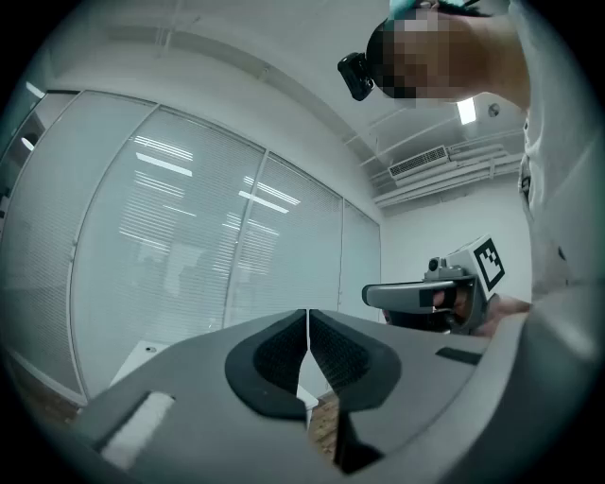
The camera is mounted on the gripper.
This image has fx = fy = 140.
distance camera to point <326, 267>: 136.9 centimetres
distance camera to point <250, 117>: 107.6 centimetres
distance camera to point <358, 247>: 176.1 centimetres
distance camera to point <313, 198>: 143.2 centimetres
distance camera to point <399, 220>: 221.8 centimetres
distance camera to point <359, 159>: 224.3 centimetres
